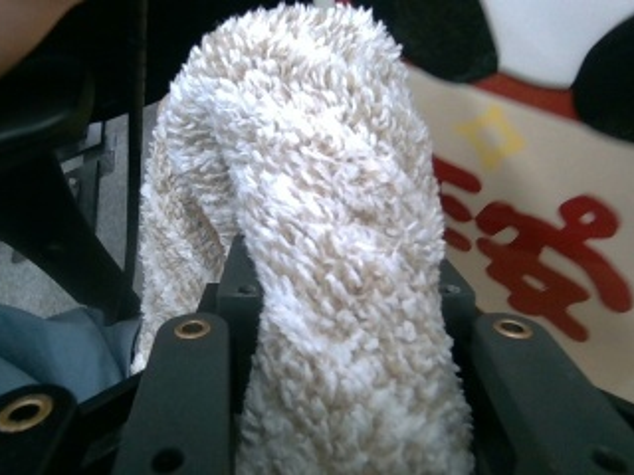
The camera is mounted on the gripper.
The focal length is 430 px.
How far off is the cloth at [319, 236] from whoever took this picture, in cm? 7.8 cm.
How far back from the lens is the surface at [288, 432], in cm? 6.7 cm.
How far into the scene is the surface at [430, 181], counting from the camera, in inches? 3.5 in.
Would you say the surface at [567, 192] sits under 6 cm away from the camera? No.
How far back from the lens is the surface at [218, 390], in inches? 2.3 in.
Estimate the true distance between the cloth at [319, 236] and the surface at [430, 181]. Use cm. 2.8 cm.
